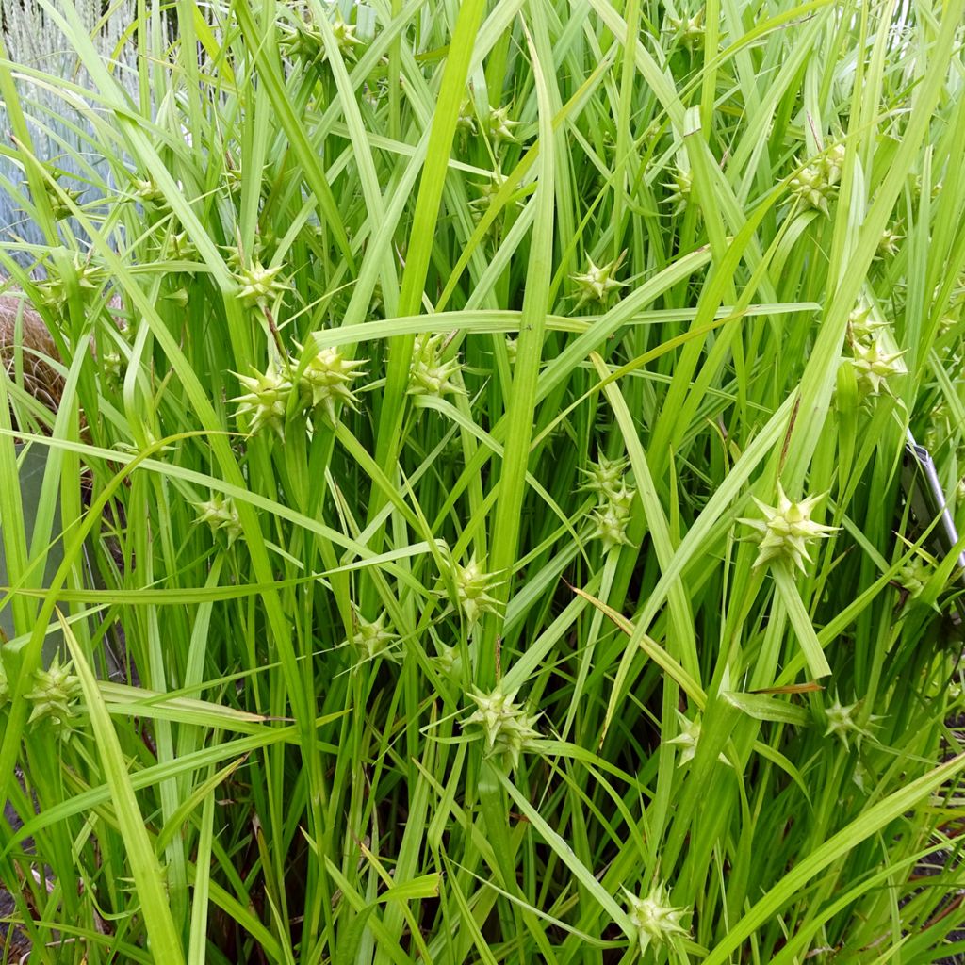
**Work out how far the star-shaped seed pod located at column 788, row 530 is from the camera's viewpoint. Use metres.**
0.391

**I need the width of the star-shaped seed pod located at column 788, row 530. Use metres.**
0.029

